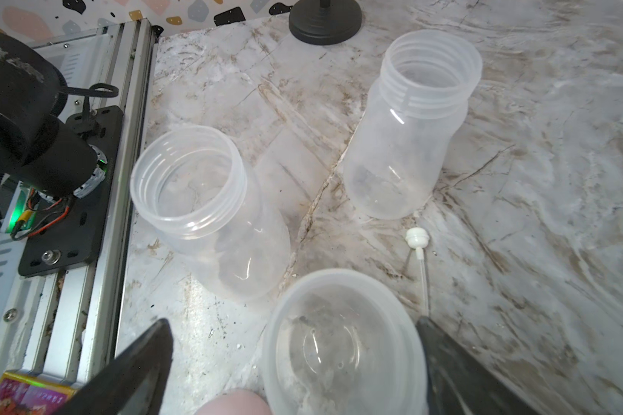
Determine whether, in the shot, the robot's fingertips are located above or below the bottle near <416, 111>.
below

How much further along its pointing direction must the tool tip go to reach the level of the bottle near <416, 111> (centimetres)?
about 8.0 cm

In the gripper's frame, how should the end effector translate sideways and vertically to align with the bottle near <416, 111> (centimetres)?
6.6 cm to the right / 6.1 cm up

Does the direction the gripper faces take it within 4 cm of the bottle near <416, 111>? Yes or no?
no

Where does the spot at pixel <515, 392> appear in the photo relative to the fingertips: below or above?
below

